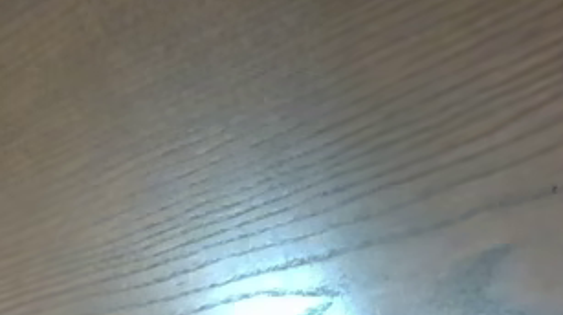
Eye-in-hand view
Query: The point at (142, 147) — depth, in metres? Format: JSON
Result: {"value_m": 0.262}
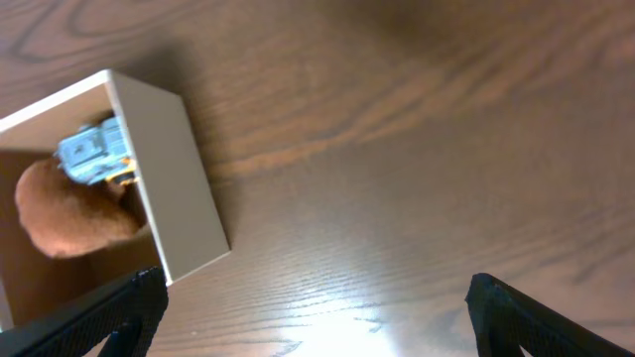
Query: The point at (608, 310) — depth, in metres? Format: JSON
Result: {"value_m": 0.279}
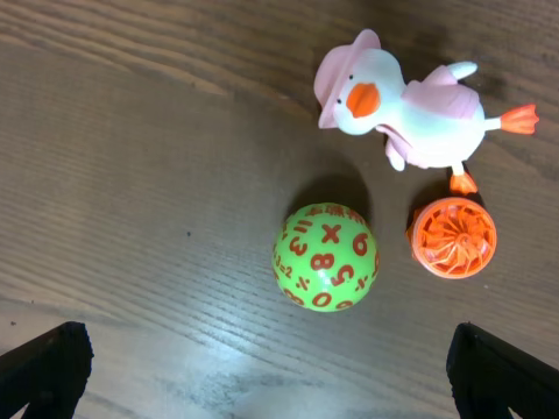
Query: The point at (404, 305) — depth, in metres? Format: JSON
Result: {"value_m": 0.272}
